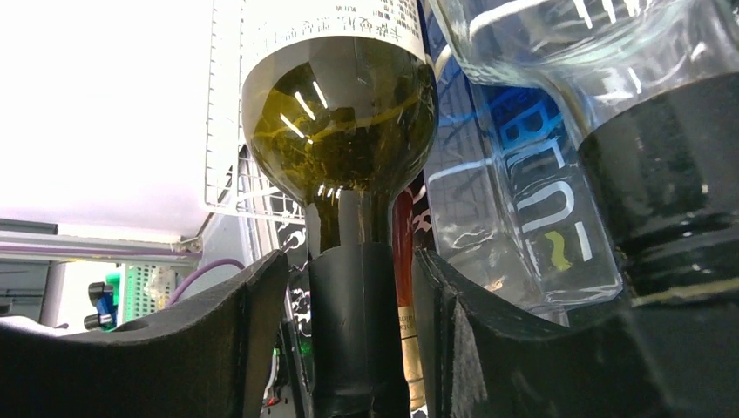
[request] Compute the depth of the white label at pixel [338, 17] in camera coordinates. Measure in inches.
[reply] 4.5 inches.
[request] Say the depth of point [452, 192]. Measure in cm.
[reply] Its depth is about 27.6 centimeters.
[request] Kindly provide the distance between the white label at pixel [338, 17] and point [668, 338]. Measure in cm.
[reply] That's roughly 11.4 centimeters.
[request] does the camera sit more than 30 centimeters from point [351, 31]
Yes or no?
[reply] No.
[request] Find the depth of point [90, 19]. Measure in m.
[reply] Approximately 0.375 meters.
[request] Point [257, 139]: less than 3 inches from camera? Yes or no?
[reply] No.
